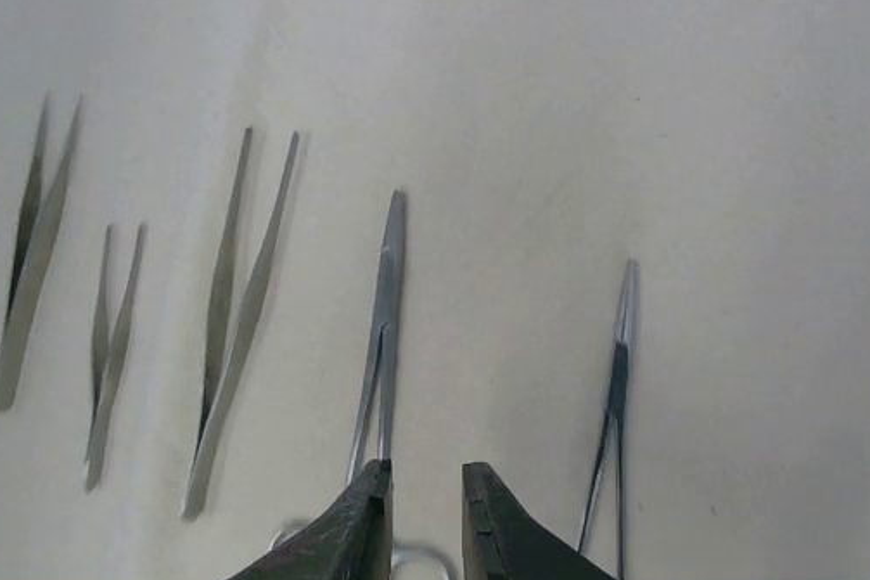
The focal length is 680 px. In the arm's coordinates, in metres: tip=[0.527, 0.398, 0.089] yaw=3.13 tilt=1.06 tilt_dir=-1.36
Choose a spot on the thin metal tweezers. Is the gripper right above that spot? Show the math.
Thin metal tweezers: at (222, 376)
Where the gripper would land: (500, 476)
Offset right in the picture ≈ -0.101 m
Offset up in the picture ≈ 0.035 m
Picture right, in the arm's axes = (cos(yaw), sin(yaw)) = (cos(3.13), sin(3.13)) = (-1.000, 0.012)
Picture up, in the arm's axes = (-sin(yaw), cos(yaw)) = (-0.012, -1.000)
Move = offset right × picture right + offset up × picture up = -0.101 × (-1.000, 0.012) + 0.035 × (-0.012, -1.000) = (0.101, -0.036) m
Goal = tip + move = (0.527, 0.398) + (0.101, -0.036) = (0.628, 0.362) m
Length of the move = √(0.101² + (-0.036)²) = 0.107 m
Lined up (within 0.02 m)? 0.107 ≥ 0.02, so no
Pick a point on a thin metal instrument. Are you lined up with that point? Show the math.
Thin metal instrument: at (40, 212)
Where the gripper would land: (500, 476)
Offset right in the picture ≈ -0.194 m
Offset up in the picture ≈ 0.108 m
Picture right, in the arm's axes = (cos(yaw), sin(yaw)) = (cos(3.13), sin(3.13)) = (-1.000, 0.012)
Picture up, in the arm's axes = (-sin(yaw), cos(yaw)) = (-0.012, -1.000)
Move = offset right × picture right + offset up × picture up = -0.194 × (-1.000, 0.012) + 0.108 × (-0.012, -1.000) = (0.193, -0.110) m
Goal = tip + move = (0.527, 0.398) + (0.193, -0.110) = (0.720, 0.288) m
Length of the move = √(0.193² + (-0.110)²) = 0.222 m
Lined up (within 0.02 m)? 0.222 ≥ 0.02, so no
